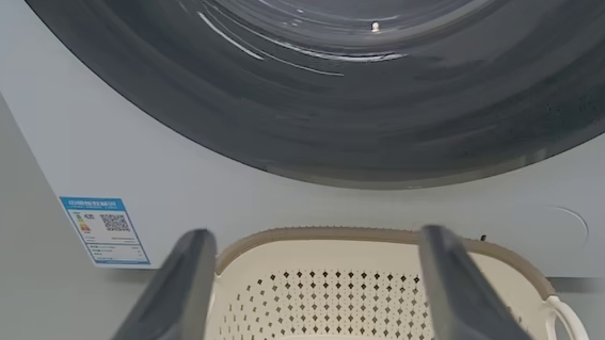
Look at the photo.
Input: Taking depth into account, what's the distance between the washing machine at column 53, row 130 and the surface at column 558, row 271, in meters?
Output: Approximately 0.526 meters.
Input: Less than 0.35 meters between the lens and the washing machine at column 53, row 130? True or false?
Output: False.
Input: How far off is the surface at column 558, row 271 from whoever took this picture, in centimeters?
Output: Approximately 55.0 centimeters.
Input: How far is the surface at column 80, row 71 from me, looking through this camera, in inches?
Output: Approximately 17.1 inches.
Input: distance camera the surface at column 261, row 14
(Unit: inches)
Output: Approximately 15.5 inches.
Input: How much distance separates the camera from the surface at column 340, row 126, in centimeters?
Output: Approximately 39.0 centimeters.
